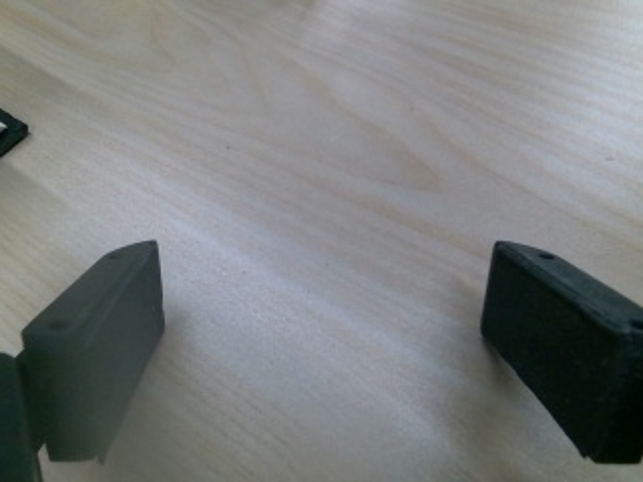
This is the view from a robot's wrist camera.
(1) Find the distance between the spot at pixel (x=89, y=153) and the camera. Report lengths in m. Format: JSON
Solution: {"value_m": 0.124}
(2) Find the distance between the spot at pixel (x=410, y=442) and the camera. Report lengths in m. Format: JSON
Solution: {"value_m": 0.095}
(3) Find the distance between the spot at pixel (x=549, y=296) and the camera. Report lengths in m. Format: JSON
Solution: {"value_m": 0.077}
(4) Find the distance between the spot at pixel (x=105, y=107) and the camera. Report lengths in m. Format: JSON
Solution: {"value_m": 0.133}
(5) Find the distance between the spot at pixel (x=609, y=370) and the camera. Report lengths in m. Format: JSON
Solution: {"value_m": 0.067}
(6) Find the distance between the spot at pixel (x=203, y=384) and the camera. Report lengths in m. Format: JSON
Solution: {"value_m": 0.096}
